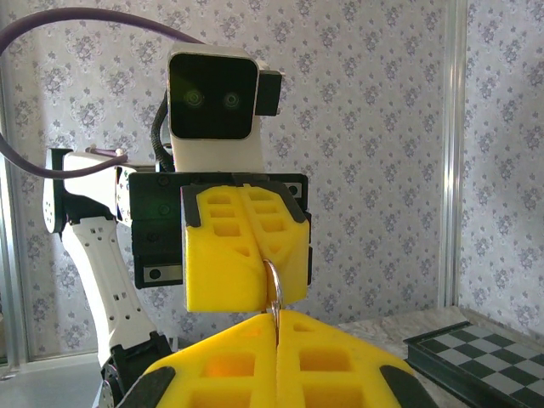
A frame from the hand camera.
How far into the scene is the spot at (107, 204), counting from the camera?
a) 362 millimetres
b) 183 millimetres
a)
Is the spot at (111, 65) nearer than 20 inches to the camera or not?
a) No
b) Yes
a)
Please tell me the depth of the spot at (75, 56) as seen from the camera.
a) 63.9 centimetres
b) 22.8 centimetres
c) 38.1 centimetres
a)
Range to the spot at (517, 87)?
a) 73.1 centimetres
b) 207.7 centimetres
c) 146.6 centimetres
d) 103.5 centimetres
a)
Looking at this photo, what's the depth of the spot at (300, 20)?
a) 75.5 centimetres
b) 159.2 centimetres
a)
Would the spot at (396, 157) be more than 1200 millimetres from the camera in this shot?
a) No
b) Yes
a)
